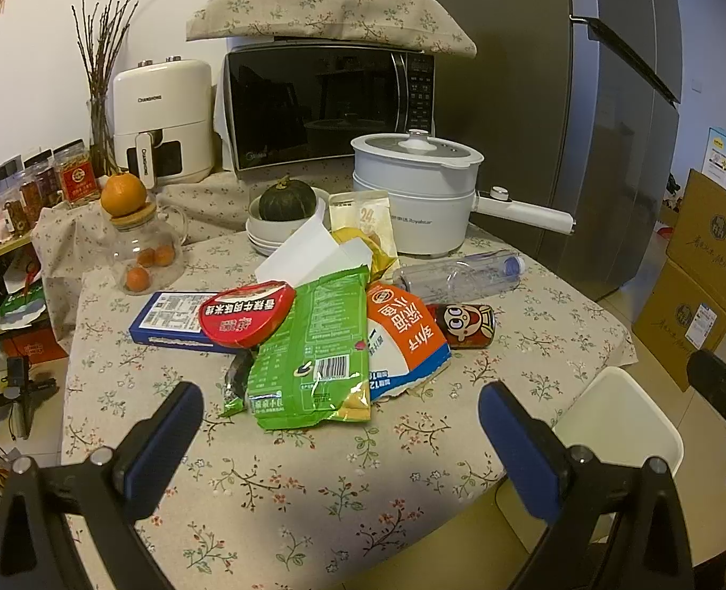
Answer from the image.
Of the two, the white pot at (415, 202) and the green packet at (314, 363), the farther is the white pot.
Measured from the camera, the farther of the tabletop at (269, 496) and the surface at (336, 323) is the surface at (336, 323).
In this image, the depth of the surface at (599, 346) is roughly 38.8cm.
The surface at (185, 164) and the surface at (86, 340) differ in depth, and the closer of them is the surface at (86, 340).
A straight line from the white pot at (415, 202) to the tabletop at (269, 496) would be 44.0cm long.
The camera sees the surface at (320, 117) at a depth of 57.9cm.
